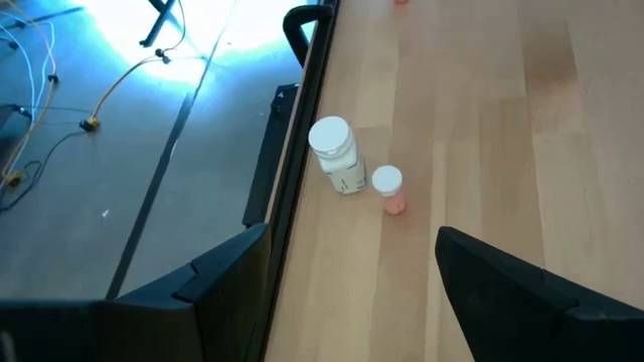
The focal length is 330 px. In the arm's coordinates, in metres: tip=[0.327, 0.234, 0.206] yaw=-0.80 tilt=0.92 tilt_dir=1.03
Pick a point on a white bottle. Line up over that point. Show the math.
White bottle: at (335, 156)
Where the gripper would land: (417, 322)
Error right in the picture: about -0.047 m
Error up in the picture: about 0.135 m
Picture right, in the arm's axes = (cos(yaw), sin(yaw)) = (cos(-0.80), sin(-0.80)) = (0.697, -0.717)
Picture up, in the arm's axes = (-sin(yaw), cos(yaw)) = (0.717, 0.697)
Move = error right * picture right + error up * picture up = -0.047 * (0.697, -0.717) + 0.135 * (0.717, 0.697) = (0.064, 0.128) m
Target = tip + move = (0.327, 0.234) + (0.064, 0.128) = (0.391, 0.362) m
Distance to move = sqrt(0.064^2 + 0.128^2) = 0.143 m
Lined up before the move (within 0.02 m)? 0.143 >= 0.02, so no
